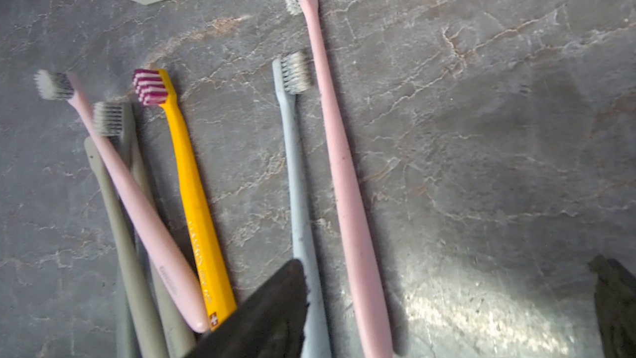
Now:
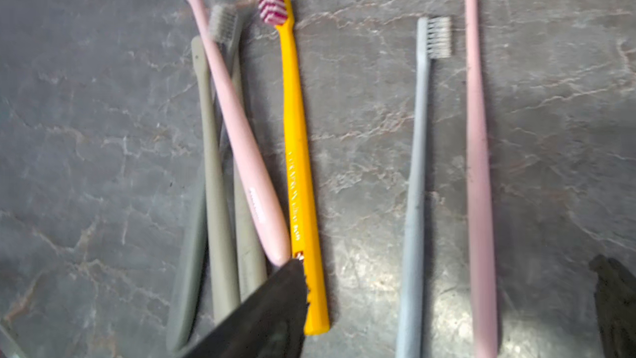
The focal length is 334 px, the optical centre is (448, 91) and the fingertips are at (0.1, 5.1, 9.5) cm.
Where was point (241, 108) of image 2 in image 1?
[145, 191]
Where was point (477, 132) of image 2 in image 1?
[338, 152]
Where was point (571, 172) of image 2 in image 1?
[427, 163]
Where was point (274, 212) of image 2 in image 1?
[188, 282]
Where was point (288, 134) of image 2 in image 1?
[186, 204]
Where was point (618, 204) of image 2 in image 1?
[470, 181]
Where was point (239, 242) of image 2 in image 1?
[164, 321]
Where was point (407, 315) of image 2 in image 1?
[309, 343]
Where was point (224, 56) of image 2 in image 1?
[118, 148]
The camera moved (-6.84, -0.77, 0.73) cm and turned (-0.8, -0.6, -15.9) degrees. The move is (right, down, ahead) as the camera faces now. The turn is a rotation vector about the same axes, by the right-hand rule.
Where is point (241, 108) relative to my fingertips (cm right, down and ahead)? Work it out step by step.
Same point in image 1: (145, 191)
Lens distortion: small
With the camera's turn undone = (145, 191) rotated by (0.8, 0.6, 15.9) degrees = (137, 100)
Disparity in x = 137 - 241 = -104 px
Pixels from centre = 137 - 448 = -311 px
Depth = (focal length * move right - pixels from centre * move ahead) / disparity = (334 * (-6.84) - (-311) * 0.73) / (-104) = (-2284.56 - (-227.03)) / (-104) = -2057.53 / (-104) = 19.8 cm
Right of the camera = (x - centre x) * depth / focal length = (241 - 448) * 19.8 / 334 = -12.3 cm
Down from the camera = (y - centre y) * depth / focal length = (108 - 91) * 19.8 / 334 = 1.0 cm
From the fingertips = (right, down, depth) - fingertips = (-12.3, 1.0, 19.8) - (0.1, 5.1, 9.5) = (-12.4, -4.1, 10.3) cm
Between the fingers? no
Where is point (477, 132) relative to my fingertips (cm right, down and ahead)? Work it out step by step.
Same point in image 1: (338, 152)
Lens distortion: small
With the camera's turn undone = (338, 152) rotated by (0.8, 0.6, 15.9) degrees = (330, 115)
Disparity in x = 330 - 477 = -147 px
Pixels from centre = 330 - 448 = -118 px
Depth = (focal length * move right - pixels from centre * move ahead) / disparity = (334 * (-6.84) - (-118) * 0.73) / (-147) = (-2284.56 - (-86.14)) / (-147) = -2198.42 / (-147) = 15.0 cm
Right of the camera = (x - centre x) * depth / focal length = (477 - 448) * 15.0 / 334 = 1.3 cm
Down from the camera = (y - centre y) * depth / focal length = (132 - 91) * 15.0 / 334 = 1.8 cm
From the fingertips = (right, down, depth) - fingertips = (1.3, 1.8, 15.0) - (0.1, 5.1, 9.5) = (1.2, -3.3, 5.5) cm
Between the fingers? no
